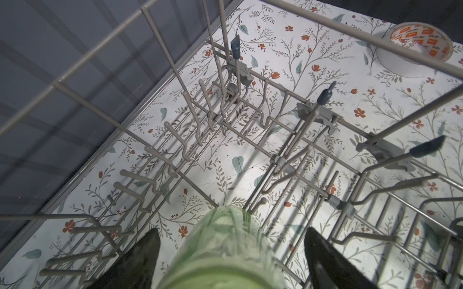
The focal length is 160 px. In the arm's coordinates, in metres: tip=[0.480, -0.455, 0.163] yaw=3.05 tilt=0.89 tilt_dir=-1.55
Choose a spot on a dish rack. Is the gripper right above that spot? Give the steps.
Dish rack: pixel (280, 163)
Where the gripper would land: (244, 228)
Gap right in the image ≈ 0.050 m
Gap up in the image ≈ 0.070 m
Image right, in the arm's axes = (cos(yaw), sin(yaw)) = (cos(3.05), sin(3.05)) = (-0.996, 0.091)
Image up, in the arm's axes = (-sin(yaw), cos(yaw)) = (-0.091, -0.996)
Move = gap right × image right + gap up × image up = 0.050 × (-0.996, 0.091) + 0.070 × (-0.091, -0.996) = (-0.056, -0.065) m
New position = tip + move = (0.480, -0.455) + (-0.056, -0.065) = (0.424, -0.520) m
Distance to move = √((-0.056)² + (-0.065)²) = 0.086 m
Lined up (within 0.02 m)? 0.086 ≥ 0.02, so no
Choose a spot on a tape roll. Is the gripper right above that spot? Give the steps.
Tape roll: pixel (418, 36)
Where the gripper would land: (244, 228)
Gap right in the image ≈ 0.320 m
Gap up in the image ≈ 0.287 m
Image right, in the arm's axes = (cos(yaw), sin(yaw)) = (cos(3.05), sin(3.05)) = (-0.996, 0.091)
Image up, in the arm's axes = (-sin(yaw), cos(yaw)) = (-0.091, -0.996)
Move = gap right × image right + gap up × image up = 0.320 × (-0.996, 0.091) + 0.287 × (-0.091, -0.996) = (-0.345, -0.257) m
New position = tip + move = (0.480, -0.455) + (-0.345, -0.257) = (0.135, -0.712) m
Distance to move = √((-0.345)² + (-0.257)²) = 0.430 m
Lined up (within 0.02 m)? 0.430 ≥ 0.02, so no
